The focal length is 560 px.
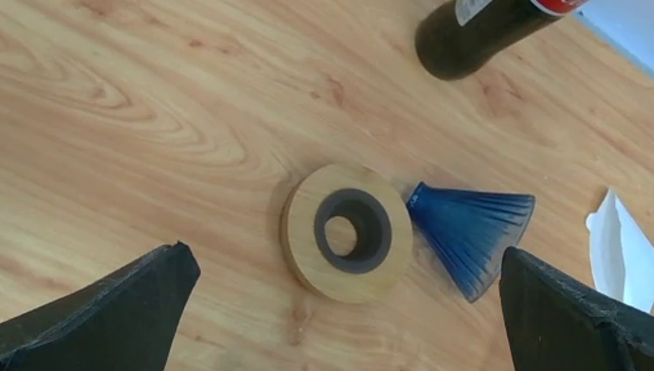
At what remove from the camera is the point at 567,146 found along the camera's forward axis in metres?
0.548

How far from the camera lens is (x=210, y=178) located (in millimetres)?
385

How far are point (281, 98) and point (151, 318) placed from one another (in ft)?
1.026

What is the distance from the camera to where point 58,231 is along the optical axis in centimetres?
33.6

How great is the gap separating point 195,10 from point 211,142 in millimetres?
101

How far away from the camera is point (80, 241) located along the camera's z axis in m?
0.340

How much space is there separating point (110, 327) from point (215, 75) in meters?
0.322

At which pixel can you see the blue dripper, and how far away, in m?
[467, 231], 0.423 m

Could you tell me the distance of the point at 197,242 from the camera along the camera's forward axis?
1.212 feet

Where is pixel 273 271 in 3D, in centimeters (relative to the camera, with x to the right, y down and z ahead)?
(-3.7, 5.9, 38.7)

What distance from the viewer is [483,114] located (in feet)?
1.671

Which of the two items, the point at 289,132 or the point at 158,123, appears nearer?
the point at 158,123

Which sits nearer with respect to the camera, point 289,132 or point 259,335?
point 259,335

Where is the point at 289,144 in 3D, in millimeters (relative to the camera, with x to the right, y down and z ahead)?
(-28, -30, 416)

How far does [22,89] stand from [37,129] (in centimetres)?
2.7

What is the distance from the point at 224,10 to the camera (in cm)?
42.0

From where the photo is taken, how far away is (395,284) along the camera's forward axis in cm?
40.0

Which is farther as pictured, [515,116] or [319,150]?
[515,116]

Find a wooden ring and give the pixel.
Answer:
[346,231]
